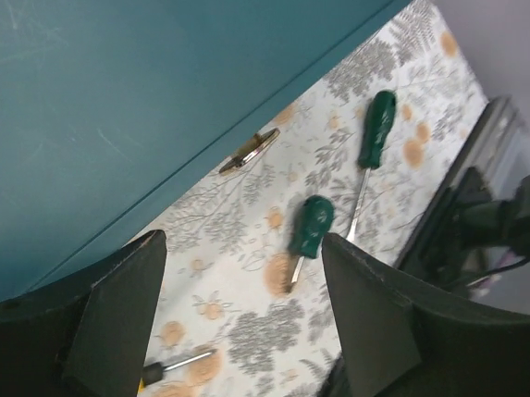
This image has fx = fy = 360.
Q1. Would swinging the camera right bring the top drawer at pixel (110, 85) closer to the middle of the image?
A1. no

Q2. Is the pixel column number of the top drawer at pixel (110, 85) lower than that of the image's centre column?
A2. yes

